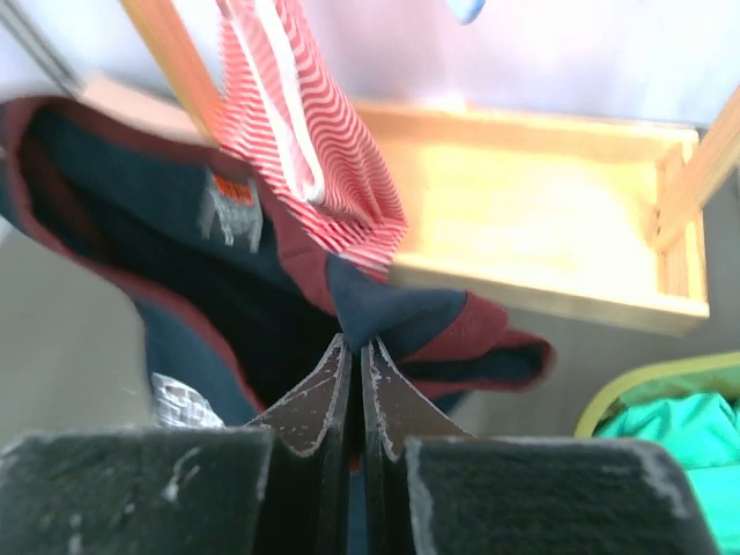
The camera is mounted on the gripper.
Could you estimate how far the point at (309, 138) is from the camera? Reply in plain English.
Depth: 29.0cm.
The point at (631, 93) is how far from the point at (687, 379)? Reply in plain English.
Around 41.9cm.
Give me the depth of the point at (541, 324). Reply in plain English.
It's roughly 47.7cm from the lens.
Depth ordering question: the point at (687, 379) in front of the point at (719, 288) relative to the camera? Reply YES or NO.
YES
Determine whether the point at (362, 261) is positioned farther from the camera than the point at (631, 93). Reply YES or NO.
NO
Check whether the distance from the camera to the point at (438, 298) exceeds 40cm. Reply YES or NO.
NO
